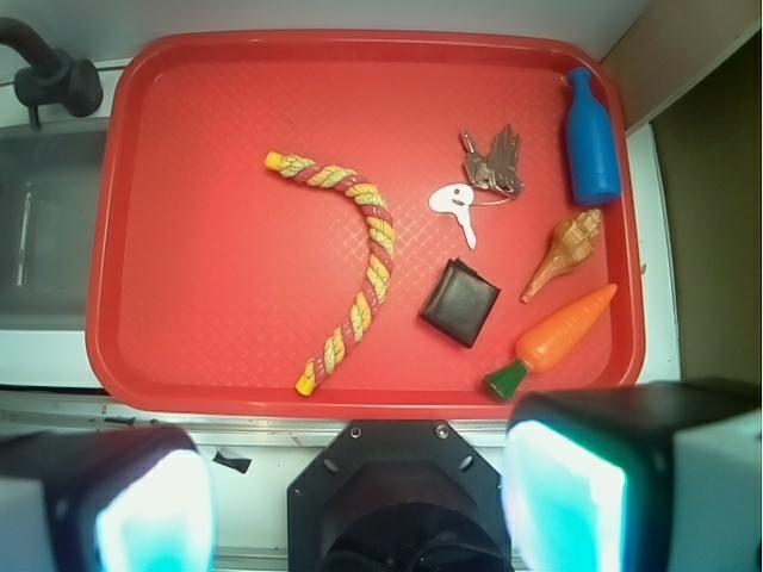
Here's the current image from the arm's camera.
Input: If you covered the half of the photo that doesn't show the blue bottle at (591, 136), which half would stay visible, right or left? Answer in JSON.
Output: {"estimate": "right"}
Input: In a Cartesian frame with y pointing up over the image, would subtracting the y of the blue bottle at (591, 136) from the y of the toy carrot give a positive or negative number? Answer in JSON.
Output: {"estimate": "negative"}
Input: To look directly at the red tray at (202, 238), should a person sharing the camera's viewpoint turn right or left? Answer in JSON.
Output: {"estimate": "left"}
Input: With only a small cloth at hand, which would be harder to cover completely, the black box at (459, 304) or the red tray at (202, 238)? Answer in JSON.
Output: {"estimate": "the red tray"}
